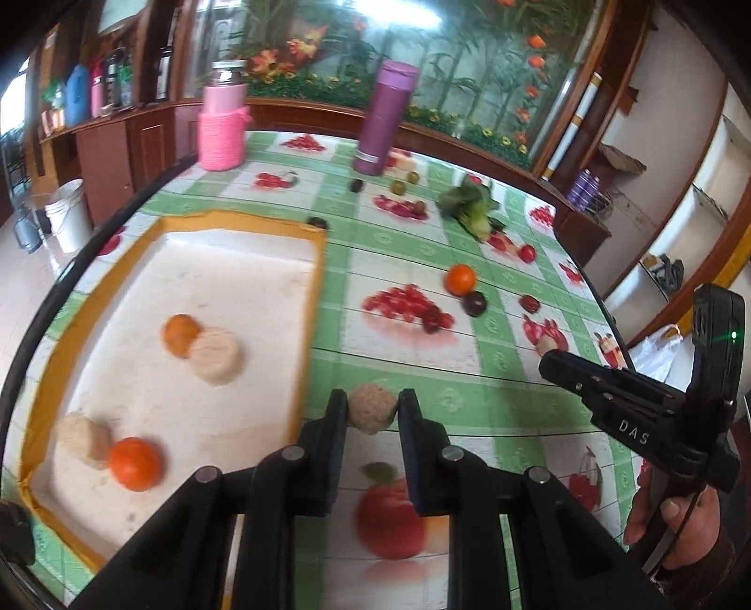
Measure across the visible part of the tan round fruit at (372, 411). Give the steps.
Physical span ≈ 2.3 cm
Edge pixels: (372, 383), (372, 435)
Span in the image = 435 - 383 = 52 px
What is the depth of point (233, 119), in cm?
30.8
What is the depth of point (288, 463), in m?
0.069
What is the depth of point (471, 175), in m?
0.544
